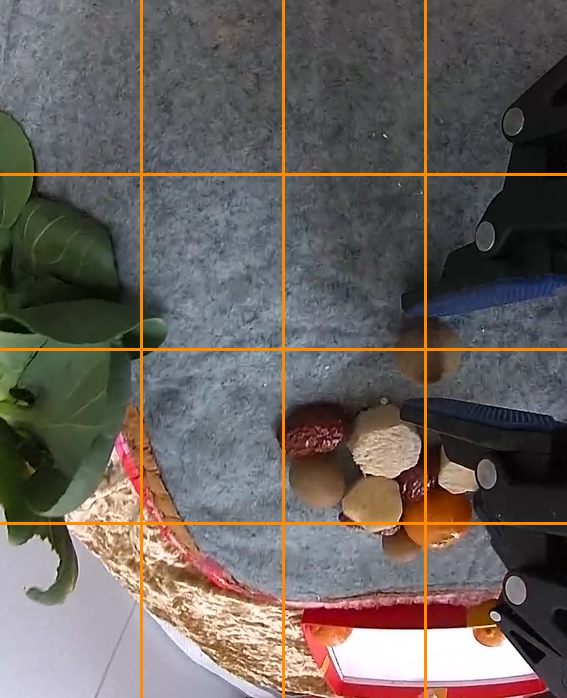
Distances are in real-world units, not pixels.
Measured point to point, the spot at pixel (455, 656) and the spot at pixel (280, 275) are 38.8 cm apart.
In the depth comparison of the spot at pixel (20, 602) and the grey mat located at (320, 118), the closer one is the grey mat located at (320, 118).
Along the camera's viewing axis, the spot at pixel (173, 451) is 17.1 cm out.
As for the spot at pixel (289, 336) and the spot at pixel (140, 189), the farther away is the spot at pixel (289, 336).
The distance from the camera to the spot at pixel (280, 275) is 12.5 cm.
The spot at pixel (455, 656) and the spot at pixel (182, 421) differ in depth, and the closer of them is the spot at pixel (182, 421).
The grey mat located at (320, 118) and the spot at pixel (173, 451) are 14.8 cm apart.
